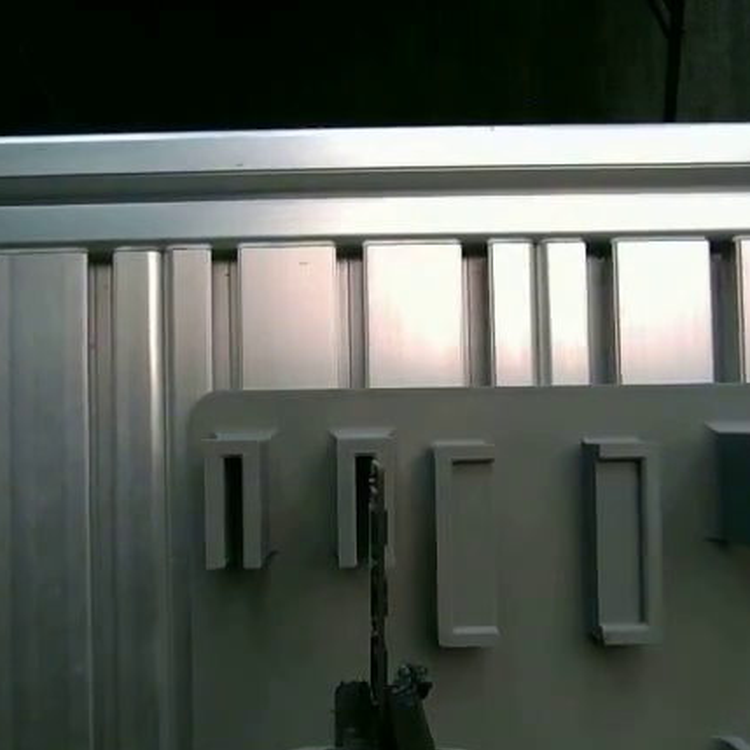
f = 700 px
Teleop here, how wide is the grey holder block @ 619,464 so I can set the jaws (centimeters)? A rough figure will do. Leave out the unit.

2

